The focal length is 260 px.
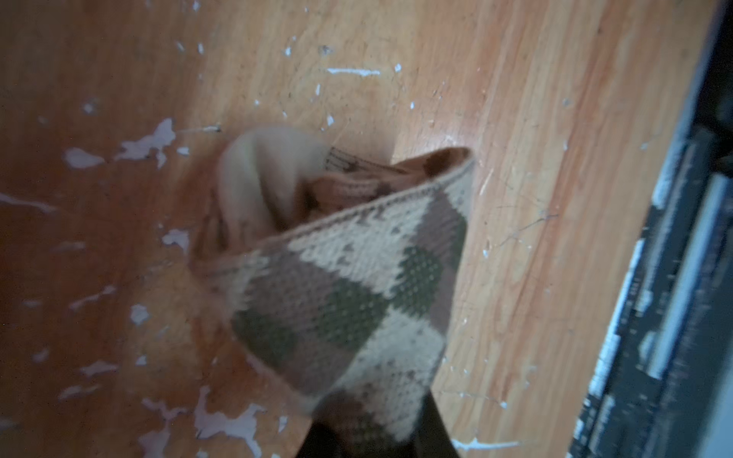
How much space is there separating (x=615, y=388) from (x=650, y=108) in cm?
15.8

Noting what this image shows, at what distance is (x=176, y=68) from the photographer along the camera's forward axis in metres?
0.087

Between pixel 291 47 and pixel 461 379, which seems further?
pixel 461 379

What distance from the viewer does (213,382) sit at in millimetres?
98

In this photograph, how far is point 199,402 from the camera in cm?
9.7

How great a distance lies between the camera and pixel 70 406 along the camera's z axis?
8.8cm

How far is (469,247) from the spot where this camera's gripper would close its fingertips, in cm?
6.7

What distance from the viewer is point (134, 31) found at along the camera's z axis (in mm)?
83

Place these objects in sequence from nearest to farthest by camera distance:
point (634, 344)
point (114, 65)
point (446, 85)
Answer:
point (114, 65)
point (446, 85)
point (634, 344)

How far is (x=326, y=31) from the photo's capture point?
0.097 m

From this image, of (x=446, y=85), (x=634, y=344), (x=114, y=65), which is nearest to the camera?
(x=114, y=65)

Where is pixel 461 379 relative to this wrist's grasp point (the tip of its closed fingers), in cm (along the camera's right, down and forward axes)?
(4.5, 2.2, 3.3)

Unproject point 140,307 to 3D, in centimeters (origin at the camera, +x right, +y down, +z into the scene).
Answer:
(-8.1, 2.8, 9.0)

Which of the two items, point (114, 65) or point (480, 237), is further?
point (480, 237)

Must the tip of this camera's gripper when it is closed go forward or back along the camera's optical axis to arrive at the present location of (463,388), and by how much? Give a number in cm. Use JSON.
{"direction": "forward", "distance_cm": 3.4}

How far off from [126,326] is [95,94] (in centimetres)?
7.3

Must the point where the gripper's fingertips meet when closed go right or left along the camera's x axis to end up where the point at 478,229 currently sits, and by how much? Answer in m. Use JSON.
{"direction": "right", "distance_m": 0.051}

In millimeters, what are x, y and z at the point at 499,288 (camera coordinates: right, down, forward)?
(64, 31, 128)

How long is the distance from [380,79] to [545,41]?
0.084m

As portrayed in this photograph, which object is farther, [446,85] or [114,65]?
[446,85]

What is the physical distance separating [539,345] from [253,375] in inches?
5.57

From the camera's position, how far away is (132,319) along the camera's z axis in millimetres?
90

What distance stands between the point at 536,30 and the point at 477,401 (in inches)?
5.72

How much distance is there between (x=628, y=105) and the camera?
0.447ft

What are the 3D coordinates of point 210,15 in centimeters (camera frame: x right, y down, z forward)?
(-5.5, -6.6, 8.8)

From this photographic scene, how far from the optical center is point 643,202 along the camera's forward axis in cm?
14.6

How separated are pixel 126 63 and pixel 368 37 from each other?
0.083 meters
